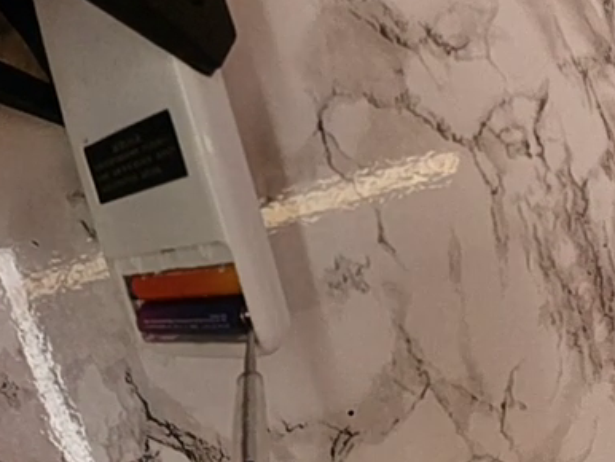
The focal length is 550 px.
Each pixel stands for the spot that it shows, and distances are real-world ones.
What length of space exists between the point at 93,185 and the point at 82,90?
28 mm

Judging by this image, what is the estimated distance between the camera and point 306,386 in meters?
0.18

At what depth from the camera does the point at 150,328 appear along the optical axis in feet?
0.51

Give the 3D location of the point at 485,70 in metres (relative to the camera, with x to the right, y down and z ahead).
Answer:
(0.070, -0.061, 0.201)

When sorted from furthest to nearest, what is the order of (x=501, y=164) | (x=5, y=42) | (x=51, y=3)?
(x=501, y=164), (x=5, y=42), (x=51, y=3)

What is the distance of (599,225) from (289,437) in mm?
155

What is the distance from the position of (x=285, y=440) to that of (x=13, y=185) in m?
0.13

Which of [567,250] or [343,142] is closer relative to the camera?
[343,142]

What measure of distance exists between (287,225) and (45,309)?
3.34 inches

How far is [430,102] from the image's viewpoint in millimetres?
195

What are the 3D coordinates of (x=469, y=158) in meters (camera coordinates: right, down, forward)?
(0.061, -0.027, 0.199)

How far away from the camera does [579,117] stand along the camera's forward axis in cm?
21.3

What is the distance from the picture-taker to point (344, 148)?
187 millimetres

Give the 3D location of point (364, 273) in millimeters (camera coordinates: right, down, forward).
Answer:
(20, 14, 189)

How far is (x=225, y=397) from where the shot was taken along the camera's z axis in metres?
0.18

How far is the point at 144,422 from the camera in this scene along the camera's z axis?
0.17 metres

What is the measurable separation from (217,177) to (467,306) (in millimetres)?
116

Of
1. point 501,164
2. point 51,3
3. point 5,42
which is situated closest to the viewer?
point 51,3

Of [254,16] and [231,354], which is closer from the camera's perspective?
[231,354]

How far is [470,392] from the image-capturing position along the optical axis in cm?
20.1

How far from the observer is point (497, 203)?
20.2 cm

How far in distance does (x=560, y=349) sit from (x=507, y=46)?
0.12 meters

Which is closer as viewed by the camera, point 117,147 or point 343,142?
point 117,147
